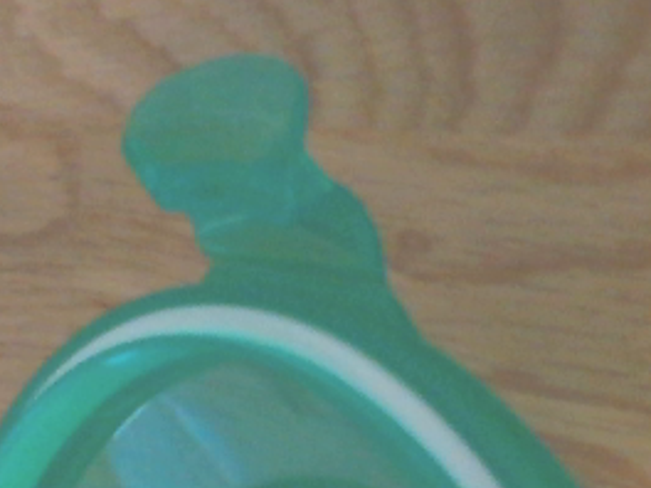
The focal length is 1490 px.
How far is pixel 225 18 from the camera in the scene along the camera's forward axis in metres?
0.302

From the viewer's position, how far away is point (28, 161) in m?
0.339

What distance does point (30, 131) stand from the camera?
1.112 ft

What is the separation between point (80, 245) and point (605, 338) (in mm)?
128

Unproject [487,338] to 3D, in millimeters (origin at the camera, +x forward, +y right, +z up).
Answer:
(263, 29, -17)

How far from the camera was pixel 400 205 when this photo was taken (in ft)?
0.902

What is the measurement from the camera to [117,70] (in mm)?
322

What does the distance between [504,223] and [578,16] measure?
37 millimetres

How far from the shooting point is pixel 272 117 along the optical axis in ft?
0.960

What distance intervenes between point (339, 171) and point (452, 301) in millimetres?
35

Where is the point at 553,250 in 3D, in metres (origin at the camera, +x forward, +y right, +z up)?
(0.255, 0.039, -0.001)

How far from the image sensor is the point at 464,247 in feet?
0.874

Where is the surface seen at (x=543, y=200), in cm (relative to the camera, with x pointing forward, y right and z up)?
(25.6, 3.7, 0.7)

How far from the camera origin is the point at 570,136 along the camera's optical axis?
253 millimetres

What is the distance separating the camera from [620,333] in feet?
0.810
